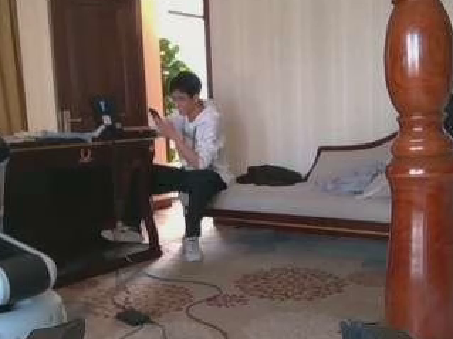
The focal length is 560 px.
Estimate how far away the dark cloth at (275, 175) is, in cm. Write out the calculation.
Actual size ≈ 41.6 cm
Opposite edges: (243, 175), (300, 175)
Size in the image = 300 - 243 = 57 px
Depth = focal length * actual size / size in the image = 560 * 41.6 / 57 = 408.7 cm
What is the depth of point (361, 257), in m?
3.38
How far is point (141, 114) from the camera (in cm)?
517.3
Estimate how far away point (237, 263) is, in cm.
340.6
